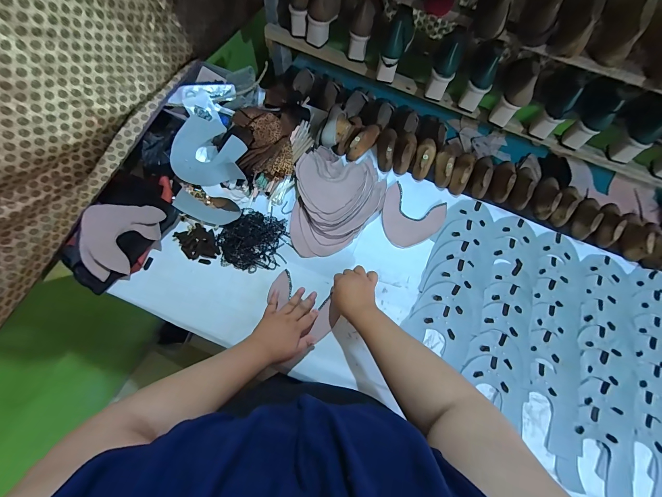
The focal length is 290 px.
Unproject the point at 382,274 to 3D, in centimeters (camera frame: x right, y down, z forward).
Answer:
(12.5, 6.2, 69.9)

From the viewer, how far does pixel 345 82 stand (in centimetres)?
106.9

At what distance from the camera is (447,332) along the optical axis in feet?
2.146

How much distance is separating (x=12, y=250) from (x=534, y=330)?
3.891ft

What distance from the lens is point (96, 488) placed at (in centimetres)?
21.3

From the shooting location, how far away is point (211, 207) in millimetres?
722

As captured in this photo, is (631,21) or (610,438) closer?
(631,21)

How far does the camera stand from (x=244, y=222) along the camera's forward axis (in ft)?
2.268

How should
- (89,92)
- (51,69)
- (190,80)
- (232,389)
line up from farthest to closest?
(190,80) → (89,92) → (51,69) → (232,389)

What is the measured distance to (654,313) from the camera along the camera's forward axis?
697mm

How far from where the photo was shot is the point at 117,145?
706 millimetres

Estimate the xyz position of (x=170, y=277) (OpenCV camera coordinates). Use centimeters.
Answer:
(-37.0, 6.6, 66.7)

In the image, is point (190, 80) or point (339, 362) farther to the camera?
point (190, 80)

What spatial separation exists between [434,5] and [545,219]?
569 mm

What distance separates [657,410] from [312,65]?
1.393 metres

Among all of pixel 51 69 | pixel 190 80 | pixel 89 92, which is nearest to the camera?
pixel 51 69

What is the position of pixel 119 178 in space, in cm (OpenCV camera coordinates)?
(-52.3, -17.4, 71.7)

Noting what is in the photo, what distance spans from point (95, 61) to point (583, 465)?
4.261 ft

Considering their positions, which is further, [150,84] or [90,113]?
[150,84]

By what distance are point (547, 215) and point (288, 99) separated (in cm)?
78.5

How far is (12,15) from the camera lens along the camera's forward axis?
0.476 meters

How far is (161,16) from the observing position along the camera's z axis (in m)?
0.692

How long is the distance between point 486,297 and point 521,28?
0.551m
